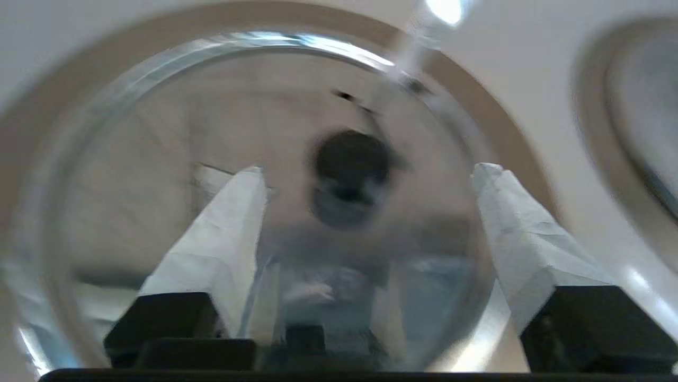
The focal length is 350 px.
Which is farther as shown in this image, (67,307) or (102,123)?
(102,123)

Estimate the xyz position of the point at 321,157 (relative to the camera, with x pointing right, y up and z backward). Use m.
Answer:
(-0.010, 0.021, -0.187)

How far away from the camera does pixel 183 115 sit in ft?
0.66

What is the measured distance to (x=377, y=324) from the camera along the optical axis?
0.518 ft

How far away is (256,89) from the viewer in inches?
8.45

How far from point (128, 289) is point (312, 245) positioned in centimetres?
8.5

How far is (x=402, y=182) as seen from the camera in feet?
0.64

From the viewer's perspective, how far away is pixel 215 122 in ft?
0.66

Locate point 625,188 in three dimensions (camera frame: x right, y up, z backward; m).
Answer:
(0.175, 0.004, -0.208)

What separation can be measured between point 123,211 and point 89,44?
5.04 inches

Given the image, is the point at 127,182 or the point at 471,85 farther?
the point at 471,85

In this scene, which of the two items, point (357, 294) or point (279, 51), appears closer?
point (357, 294)

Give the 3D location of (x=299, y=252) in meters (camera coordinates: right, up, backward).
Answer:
(-0.020, -0.028, -0.172)

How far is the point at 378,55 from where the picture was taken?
0.23 meters

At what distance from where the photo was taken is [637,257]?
0.19 metres

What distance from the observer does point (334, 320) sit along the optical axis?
158mm

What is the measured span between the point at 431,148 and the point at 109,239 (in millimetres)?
177

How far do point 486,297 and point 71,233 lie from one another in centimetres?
20.1

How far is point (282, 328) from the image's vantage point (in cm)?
15.5

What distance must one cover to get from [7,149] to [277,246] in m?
0.15

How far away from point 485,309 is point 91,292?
18.0cm
